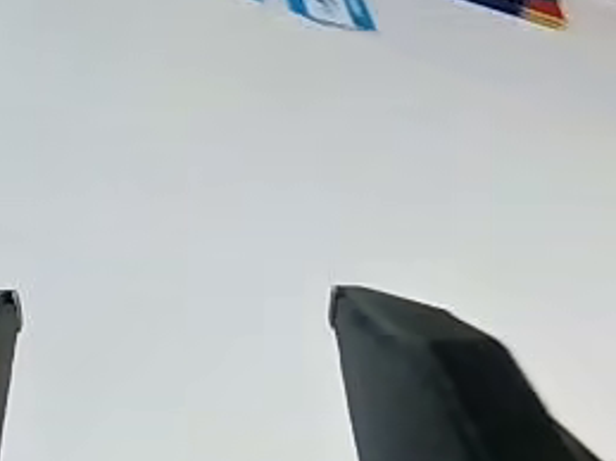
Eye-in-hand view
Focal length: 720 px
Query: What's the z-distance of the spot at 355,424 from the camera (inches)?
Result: The distance from the camera to the spot at 355,424 is 3.8 in.
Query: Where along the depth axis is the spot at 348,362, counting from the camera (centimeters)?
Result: The estimated depth of the spot at 348,362 from the camera is 9.9 cm.
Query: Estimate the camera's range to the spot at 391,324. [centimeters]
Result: Looking through the camera, the spot at 391,324 is about 8.3 cm away.
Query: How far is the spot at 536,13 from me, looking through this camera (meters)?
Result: Looking through the camera, the spot at 536,13 is about 0.525 m away.
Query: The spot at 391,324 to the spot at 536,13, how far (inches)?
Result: The vector from the spot at 391,324 to the spot at 536,13 has a length of 19.2 in.
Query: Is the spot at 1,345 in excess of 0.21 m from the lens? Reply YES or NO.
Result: NO
